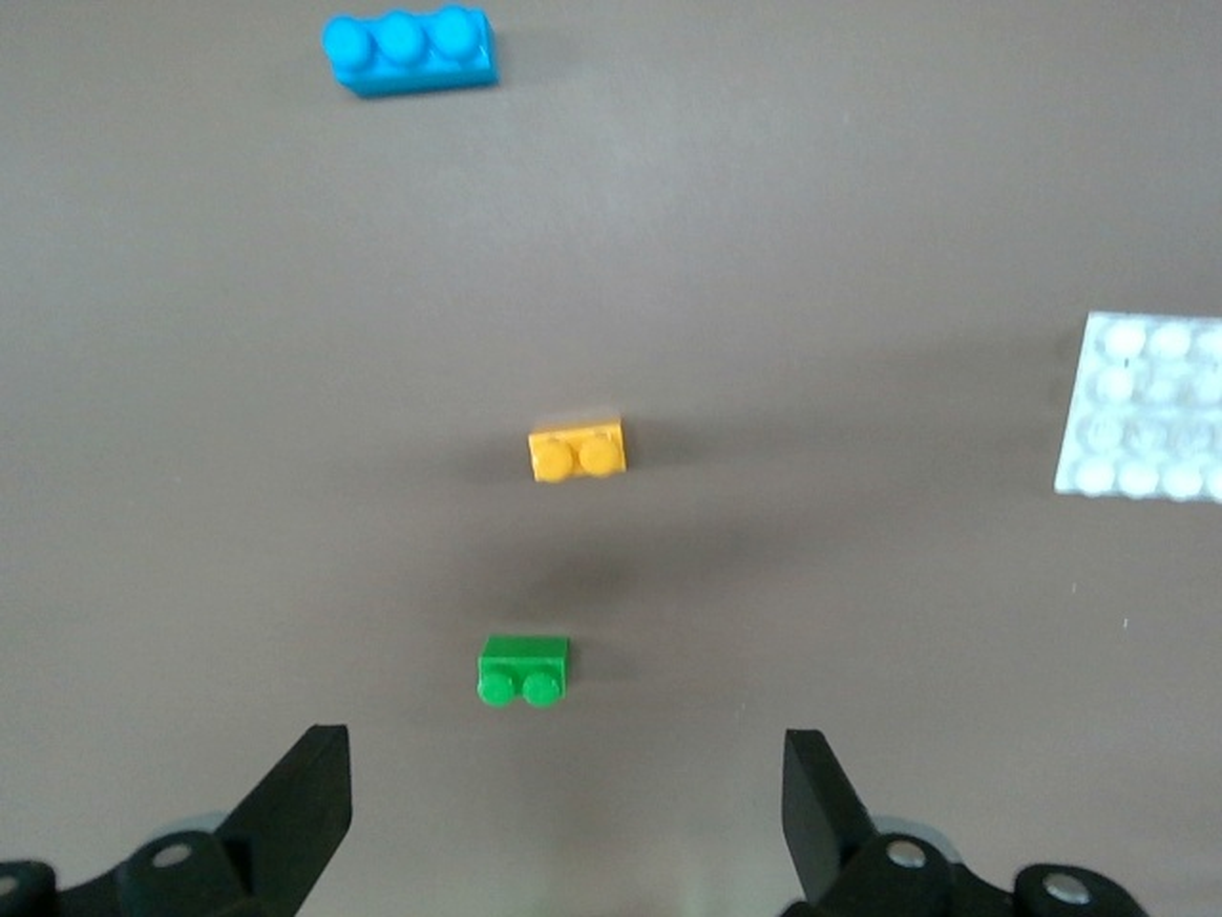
Input: Work out the camera-relative left/right, up/down and forward/back move that takes the yellow block at (587, 449) to the spot where the green brick at (520, 667) is. (Unit: cm) Count left and up and forward as positive.
Output: [+5.1, -15.8, +4.6]
Input: Would the robot find the green brick at (520, 667) too wide for its fingers, which open to 8 centimeters?
Output: No
Input: Does the yellow block at (587, 449) have a width larger than 8 centimeters?
Output: No
